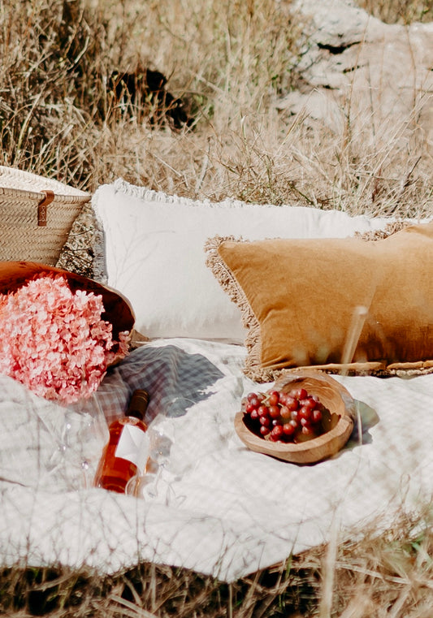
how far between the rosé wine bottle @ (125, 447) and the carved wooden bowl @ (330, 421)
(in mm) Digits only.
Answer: 490
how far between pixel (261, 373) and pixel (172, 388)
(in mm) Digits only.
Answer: 265
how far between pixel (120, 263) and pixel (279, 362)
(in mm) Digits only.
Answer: 556
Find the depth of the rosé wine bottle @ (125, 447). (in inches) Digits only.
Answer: 77
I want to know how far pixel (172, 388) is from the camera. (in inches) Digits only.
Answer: 89
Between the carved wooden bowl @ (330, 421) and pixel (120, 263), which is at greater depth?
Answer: pixel (120, 263)
